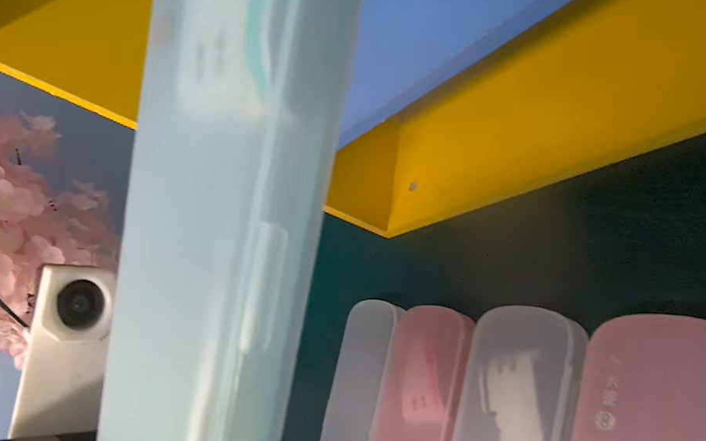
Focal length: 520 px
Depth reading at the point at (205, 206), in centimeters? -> 12.2 centimeters
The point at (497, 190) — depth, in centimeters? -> 45.0 centimeters
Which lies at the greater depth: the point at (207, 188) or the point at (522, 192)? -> The point at (522, 192)
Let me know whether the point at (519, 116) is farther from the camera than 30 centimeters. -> Yes
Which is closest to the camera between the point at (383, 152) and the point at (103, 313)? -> The point at (103, 313)
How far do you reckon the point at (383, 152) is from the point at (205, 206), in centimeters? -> 44.5 centimeters
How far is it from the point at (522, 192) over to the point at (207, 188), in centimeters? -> 35.2 centimeters
